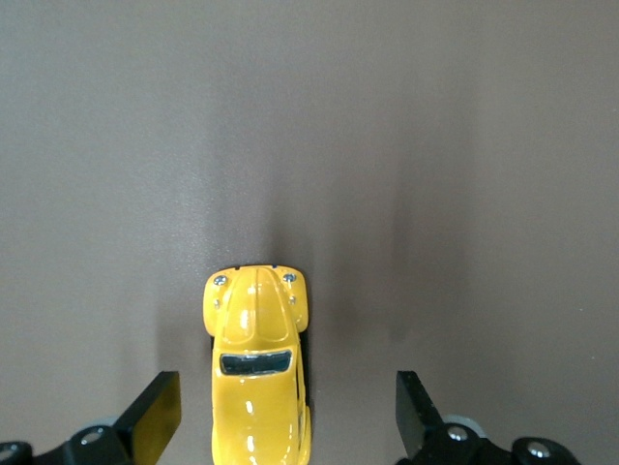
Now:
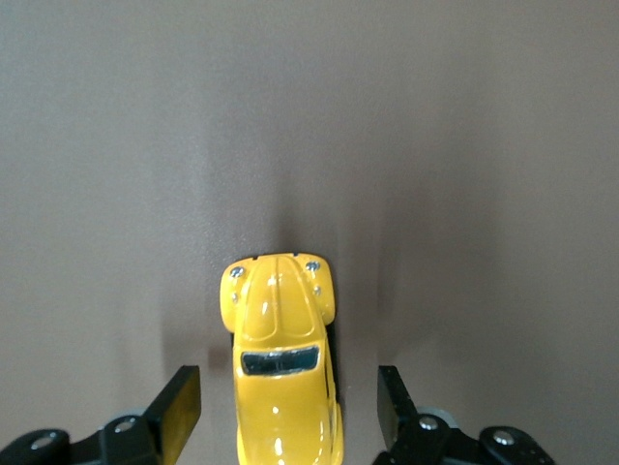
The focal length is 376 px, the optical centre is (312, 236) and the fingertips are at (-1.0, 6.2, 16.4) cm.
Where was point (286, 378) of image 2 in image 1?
[261, 379]
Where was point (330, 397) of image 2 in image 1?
[300, 398]
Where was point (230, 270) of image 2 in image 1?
[214, 278]
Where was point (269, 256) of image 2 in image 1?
[250, 267]
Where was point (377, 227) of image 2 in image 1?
[351, 244]
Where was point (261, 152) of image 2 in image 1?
[248, 172]
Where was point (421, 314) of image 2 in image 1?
[388, 323]
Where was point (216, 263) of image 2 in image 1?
[200, 272]
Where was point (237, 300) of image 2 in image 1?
[219, 306]
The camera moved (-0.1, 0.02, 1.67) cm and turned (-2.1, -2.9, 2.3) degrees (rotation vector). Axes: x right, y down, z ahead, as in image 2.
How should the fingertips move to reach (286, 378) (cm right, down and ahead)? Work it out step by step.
Match in image 1: (261, 379)
Lens distortion: small
Without the rotation = (261, 379) rotated by (2.1, 2.9, -2.3) degrees = (286, 364)
Parallax in y = 364 − 378 = -14 px
Pixels from centre = 364 − 236 = 128 px
Depth = (focal length × move down − pixels from centre × move ahead) ÷ parallax = (376 × 0.02 − 128 × 1.67) ÷ (-14) = (7.52 − 213.76) ÷ (-14) = -206.24 ÷ (-14) = 14.7 cm
Right of the camera = (x − centre x) × depth ÷ focal length = (286 − 312) × 14.7 ÷ 376 = -1.0 cm
Down from the camera = (y − centre y) × depth ÷ focal length = (378 − 236) × 14.7 ÷ 376 = 5.6 cm
From the fingertips = (right, down, depth) − fingertips = (-1.0, 5.6, 14.7) − (-1.0, 6.2, 16.4) = (0.0, -0.6, -1.7) cm
Between the fingers? yes
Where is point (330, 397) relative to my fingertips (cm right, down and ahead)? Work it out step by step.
Match in image 1: (300, 398)
Lens distortion: small
Without the rotation = (300, 398) rotated by (2.1, 2.9, -2.3) degrees = (325, 382)
Parallax in y = 382 − 397 = -15 px
Pixels from centre = 382 − 236 = 146 px
Depth = (focal length × move down − pixels from centre × move ahead) ÷ parallax = (376 × 0.02 − 146 × 1.67) ÷ (-15) = (7.52 − 243.82) ÷ (-15) = -236.3 ÷ (-15) = 15.8 cm
Right of the camera = (x − centre x) × depth ÷ focal length = (330 − 312) × 15.8 ÷ 376 = 0.8 cm
Down from the camera = (y − centre y) × depth ÷ focal length = (397 − 236) × 15.8 ÷ 376 = 6.8 cm
From the fingertips = (right, down, depth) − fingertips = (0.8, 6.8, 15.8) − (-1.0, 6.2, 16.4) = (1.8, 0.6, -0.6) cm
Between the fingers? yes
